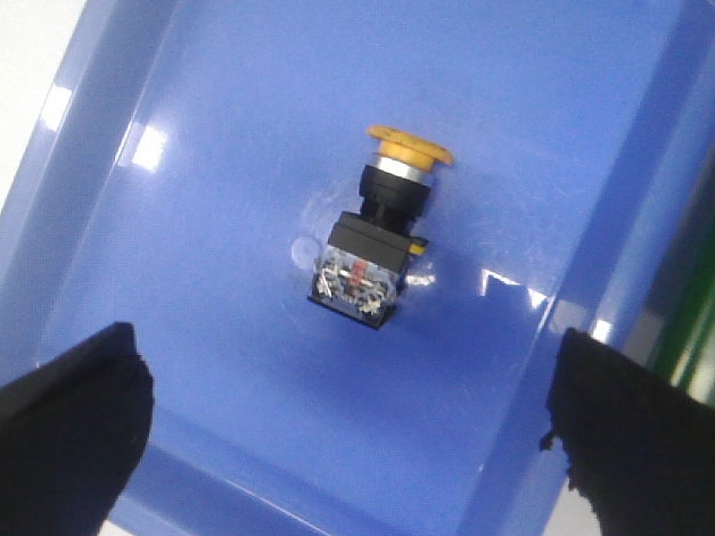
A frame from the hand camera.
**How far is point (679, 349) from me, looking through this camera?**
0.178 m

**Depth reading at point (551, 494)?**
0.223 m

**Verify: point (629, 192) has smaller depth from the camera than point (353, 47).**
Yes

